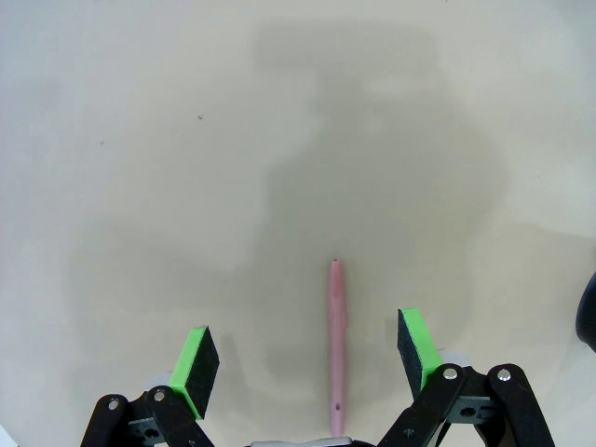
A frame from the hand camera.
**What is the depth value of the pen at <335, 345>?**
0.178 meters

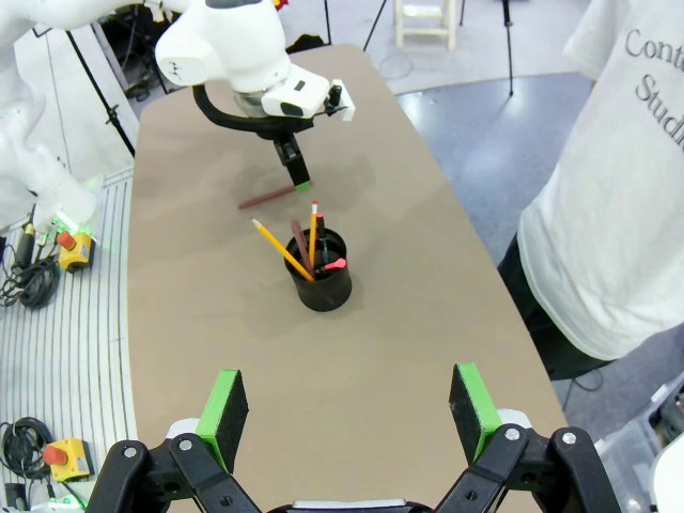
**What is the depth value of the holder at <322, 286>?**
0.499 meters

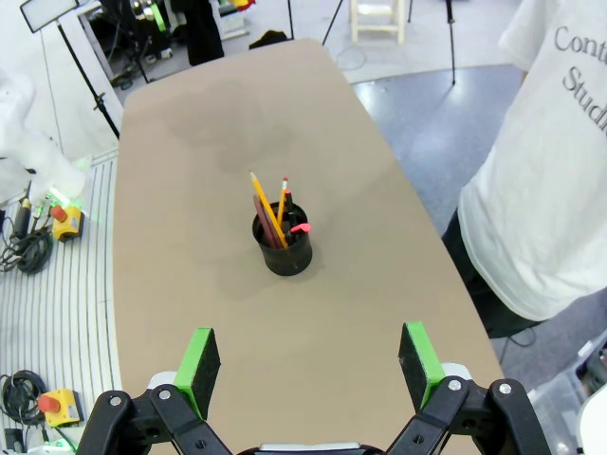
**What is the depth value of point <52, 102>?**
1.406 meters

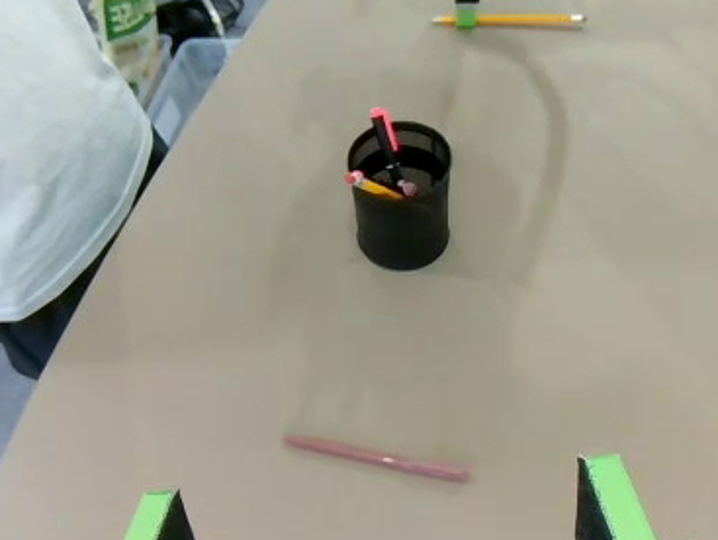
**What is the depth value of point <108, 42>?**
1.862 meters

